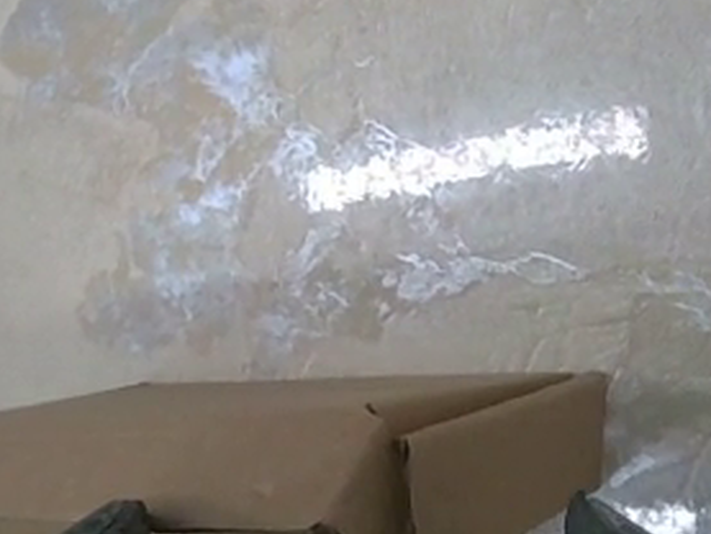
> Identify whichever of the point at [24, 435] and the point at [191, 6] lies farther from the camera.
The point at [191, 6].
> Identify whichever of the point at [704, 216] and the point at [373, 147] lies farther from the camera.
The point at [373, 147].
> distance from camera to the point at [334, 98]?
24.6 centimeters.
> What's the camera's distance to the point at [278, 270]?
25.7 centimeters.
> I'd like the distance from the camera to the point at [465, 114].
22.7 centimeters.
